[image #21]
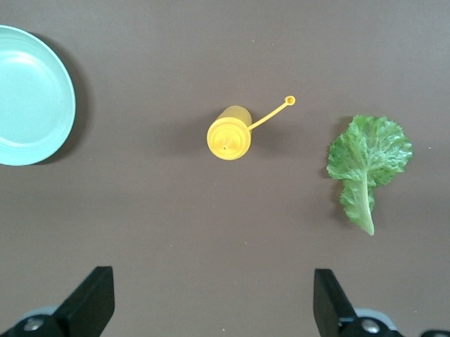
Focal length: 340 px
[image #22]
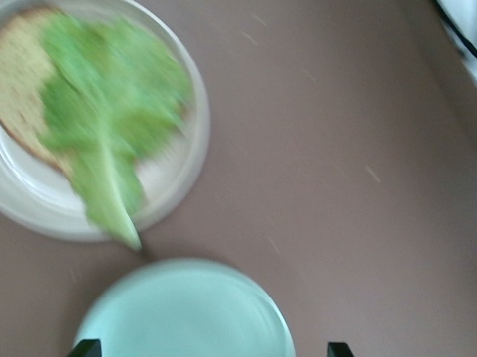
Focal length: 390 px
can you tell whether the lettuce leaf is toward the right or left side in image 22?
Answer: left
